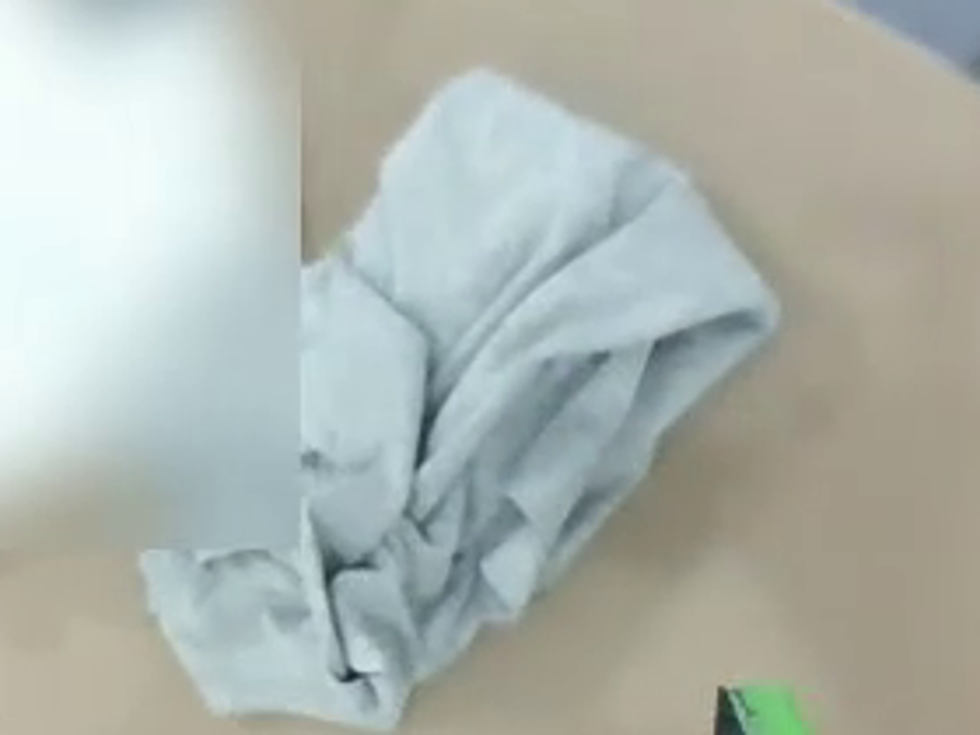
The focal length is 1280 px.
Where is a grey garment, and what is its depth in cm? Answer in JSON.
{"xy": [537, 295], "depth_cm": 42.4}
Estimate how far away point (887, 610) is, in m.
0.423
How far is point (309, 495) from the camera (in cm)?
42.8
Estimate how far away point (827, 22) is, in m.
0.437
